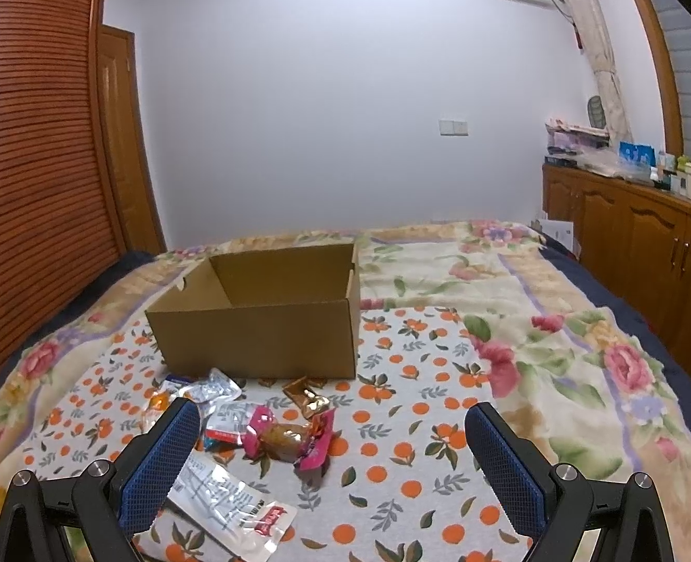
Prompt: At what distance from the camera does pixel column 330, row 251 appear? Answer in mm. Digits only.
Response: 601

Prompt: At what distance from the camera does pixel column 376, row 289 appear? Answer in mm. Digits only.
Response: 741

Prompt: At what distance from the camera does pixel column 554, row 219 appear? Answer in mm. Digits only.
Response: 1634

Prompt: At what distance from the camera does pixel column 506, row 117 appear? Answer in mm. Digits only.
Response: 1586

Prompt: At what distance from the camera does pixel column 386, row 464 appear? Answer in mm. Digits only.
Response: 295

Prompt: At what distance from the camera does pixel column 293, row 211 appear? Answer in mm. Digits only.
Response: 1939

